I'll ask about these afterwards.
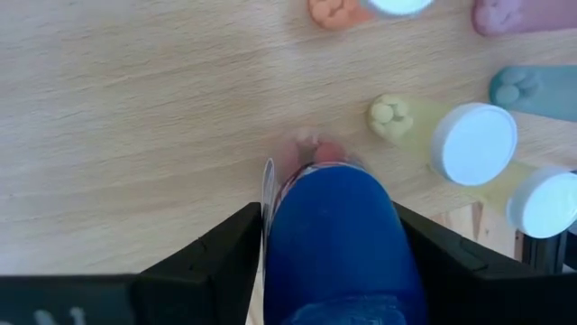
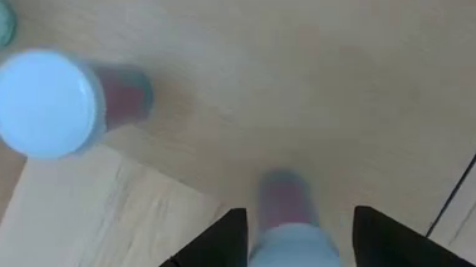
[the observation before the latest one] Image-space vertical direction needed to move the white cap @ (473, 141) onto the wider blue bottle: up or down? down
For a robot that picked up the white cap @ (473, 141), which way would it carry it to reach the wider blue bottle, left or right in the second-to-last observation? left
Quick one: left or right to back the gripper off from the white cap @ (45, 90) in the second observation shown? right
